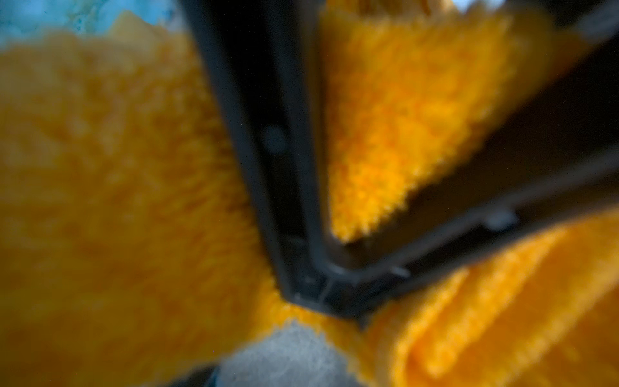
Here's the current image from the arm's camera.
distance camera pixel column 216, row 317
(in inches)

It's 2.5 inches away.

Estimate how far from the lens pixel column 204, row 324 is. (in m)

It's about 0.062 metres away.

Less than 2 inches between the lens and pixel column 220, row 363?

no

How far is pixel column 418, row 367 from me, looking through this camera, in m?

Close to 0.069 metres.

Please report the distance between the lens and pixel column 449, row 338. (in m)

Estimated at 0.064 metres.

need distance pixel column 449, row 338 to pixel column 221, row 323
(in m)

I'd say 0.067 metres.

